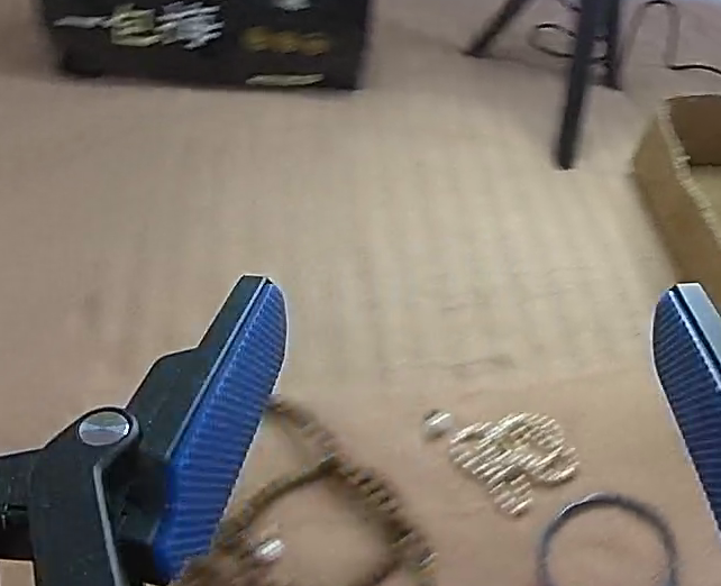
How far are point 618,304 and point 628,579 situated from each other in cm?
16.6

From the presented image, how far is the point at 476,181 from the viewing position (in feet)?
1.44

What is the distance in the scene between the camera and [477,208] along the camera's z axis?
426 mm

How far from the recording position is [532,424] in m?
0.34

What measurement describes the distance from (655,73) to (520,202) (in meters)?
0.23

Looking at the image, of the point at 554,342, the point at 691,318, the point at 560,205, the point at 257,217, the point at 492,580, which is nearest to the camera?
the point at 691,318

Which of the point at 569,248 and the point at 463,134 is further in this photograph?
the point at 463,134

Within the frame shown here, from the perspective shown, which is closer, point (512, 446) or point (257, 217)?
point (512, 446)

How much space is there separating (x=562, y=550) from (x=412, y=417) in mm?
97

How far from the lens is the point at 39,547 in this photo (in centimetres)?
6.6

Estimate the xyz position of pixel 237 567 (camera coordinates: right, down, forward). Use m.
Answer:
(-0.056, 0.123, 0.286)

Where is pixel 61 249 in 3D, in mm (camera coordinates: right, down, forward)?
(-170, -16, 369)

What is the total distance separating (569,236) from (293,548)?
0.25 metres

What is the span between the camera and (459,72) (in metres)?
0.51

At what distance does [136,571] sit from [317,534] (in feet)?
0.79

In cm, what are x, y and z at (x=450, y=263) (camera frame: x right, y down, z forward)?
(5.2, -1.7, 39.7)

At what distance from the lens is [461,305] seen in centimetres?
38.1

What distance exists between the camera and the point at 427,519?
1.013 ft

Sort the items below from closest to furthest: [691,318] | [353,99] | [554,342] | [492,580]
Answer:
[691,318]
[492,580]
[554,342]
[353,99]

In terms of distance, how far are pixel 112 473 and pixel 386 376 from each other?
10.88 inches

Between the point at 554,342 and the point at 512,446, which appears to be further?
the point at 554,342

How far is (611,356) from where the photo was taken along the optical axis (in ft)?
1.20

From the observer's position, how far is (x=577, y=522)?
310mm
